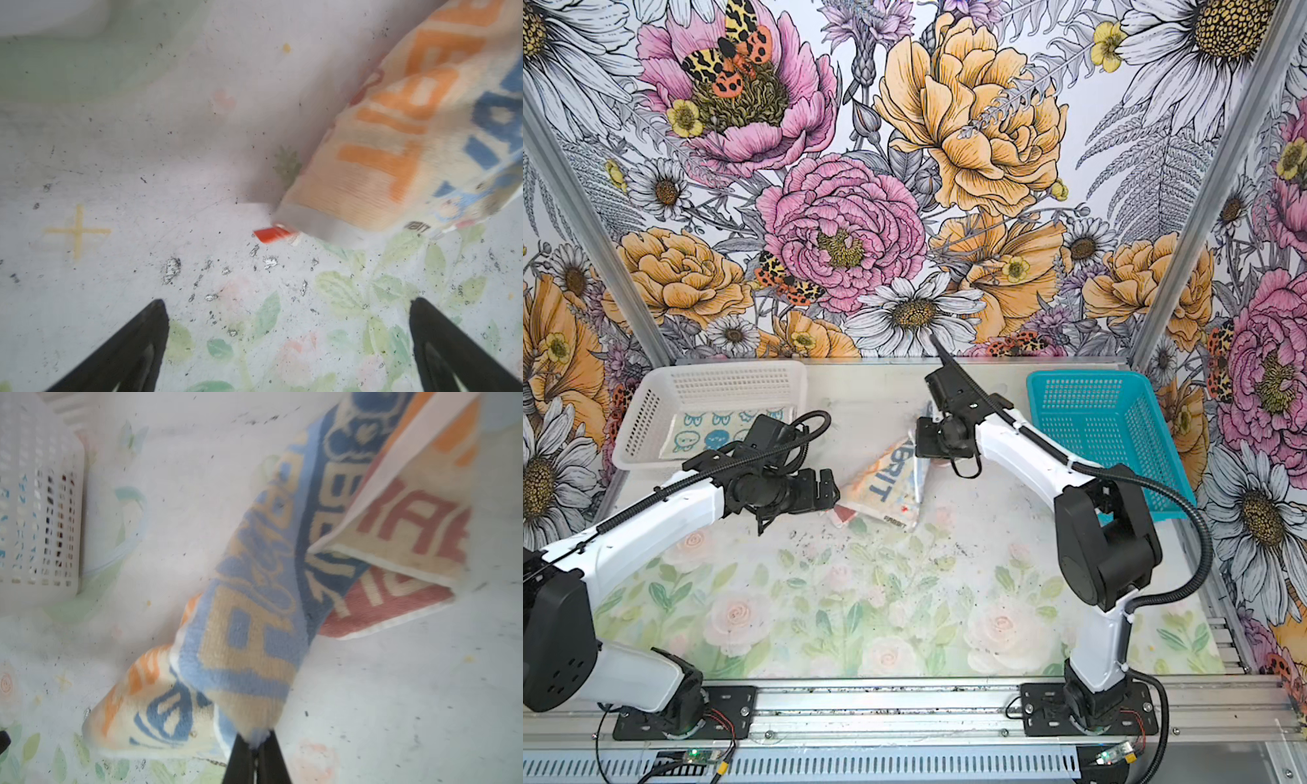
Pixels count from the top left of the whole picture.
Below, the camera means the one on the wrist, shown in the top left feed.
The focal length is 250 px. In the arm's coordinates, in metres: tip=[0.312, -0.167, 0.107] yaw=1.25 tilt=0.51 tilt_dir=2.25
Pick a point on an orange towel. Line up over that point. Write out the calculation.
Orange towel: at (385, 133)
Spot straight below the gripper: (251, 241)
Offset right in the picture ≈ 0.069 m
Offset up in the picture ≈ 0.070 m
Picture right, in the arm's axes = (cos(yaw), sin(yaw)) = (cos(1.25), sin(1.25)) = (0.315, 0.949)
Picture up, in the arm's axes = (-sin(yaw), cos(yaw)) = (-0.949, 0.315)
Move = offset right × picture right + offset up × picture up = 0.069 × (0.315, 0.949) + 0.070 × (-0.949, 0.315) = (-0.045, 0.088) m
New position = tip + move = (0.312, -0.167) + (-0.045, 0.088) = (0.267, -0.079) m
Distance to move = √((-0.045)² + 0.088²) = 0.099 m
Lined up before moving (within 0.02 m)? 0.099 ≥ 0.02, so no
